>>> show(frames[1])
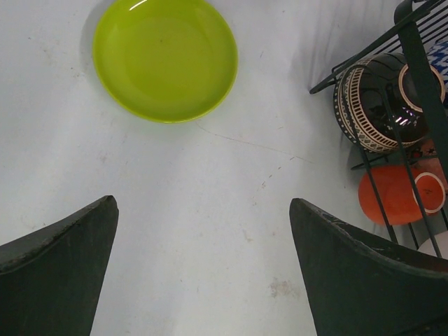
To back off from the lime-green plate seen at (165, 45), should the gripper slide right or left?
right
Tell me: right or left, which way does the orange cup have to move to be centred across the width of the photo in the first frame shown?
left
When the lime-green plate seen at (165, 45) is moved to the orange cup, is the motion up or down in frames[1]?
down
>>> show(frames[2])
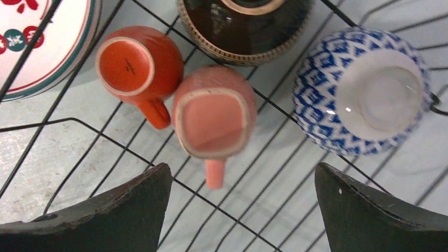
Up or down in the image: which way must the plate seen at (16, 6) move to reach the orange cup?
down
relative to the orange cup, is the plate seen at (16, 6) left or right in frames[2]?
left
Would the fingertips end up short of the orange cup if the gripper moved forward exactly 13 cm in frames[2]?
no
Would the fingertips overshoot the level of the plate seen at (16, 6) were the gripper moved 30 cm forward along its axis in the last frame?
yes
